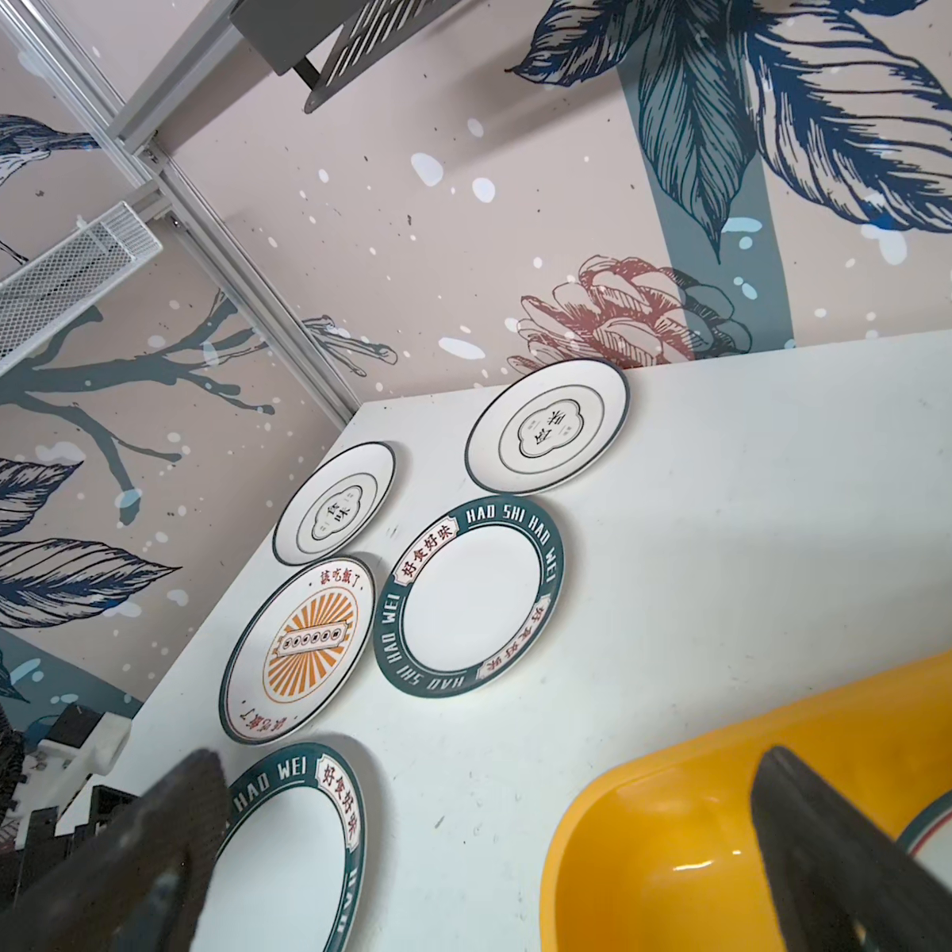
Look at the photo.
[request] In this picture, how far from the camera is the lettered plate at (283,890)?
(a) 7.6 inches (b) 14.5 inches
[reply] b
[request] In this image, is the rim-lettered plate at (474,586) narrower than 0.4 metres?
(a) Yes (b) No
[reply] a
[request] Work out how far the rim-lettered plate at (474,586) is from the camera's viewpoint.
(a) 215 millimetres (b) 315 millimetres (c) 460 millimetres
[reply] c
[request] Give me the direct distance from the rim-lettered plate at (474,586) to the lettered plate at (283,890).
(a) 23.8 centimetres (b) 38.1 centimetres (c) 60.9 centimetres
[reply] a
